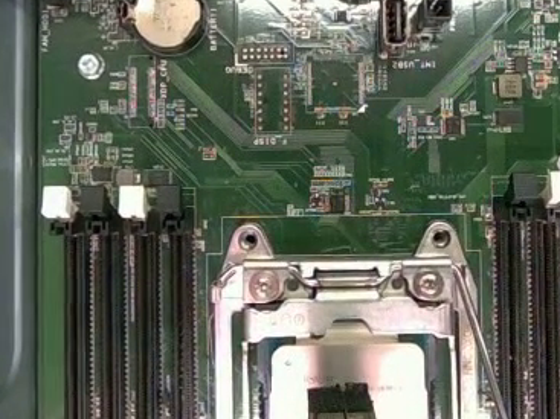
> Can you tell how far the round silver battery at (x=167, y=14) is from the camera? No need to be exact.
17cm from the camera.
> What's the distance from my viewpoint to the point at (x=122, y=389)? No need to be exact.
The depth is 18cm.
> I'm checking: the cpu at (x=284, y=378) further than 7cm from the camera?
yes
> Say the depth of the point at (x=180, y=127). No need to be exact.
I'd estimate 18cm.
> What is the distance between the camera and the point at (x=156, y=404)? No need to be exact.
About 18cm.
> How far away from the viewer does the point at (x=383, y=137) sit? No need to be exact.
Looks like 18cm.
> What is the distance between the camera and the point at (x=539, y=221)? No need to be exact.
Maybe 17cm.
